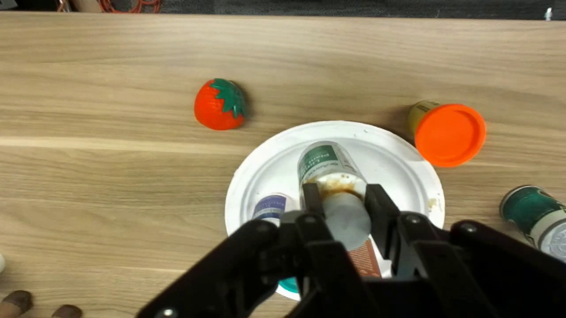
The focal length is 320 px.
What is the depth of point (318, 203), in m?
0.143
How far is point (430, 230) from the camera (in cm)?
12.0
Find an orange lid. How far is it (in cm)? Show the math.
Position in the image: (451, 134)
Opposite edges: (414, 135), (485, 135)
Size in the image = 485 - 414 = 71 px
Real size: about 5.4 cm
Depth = focal length * real size / size in the image = 320 * 5.4 / 71 = 24.3 cm
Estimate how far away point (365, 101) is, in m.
0.301
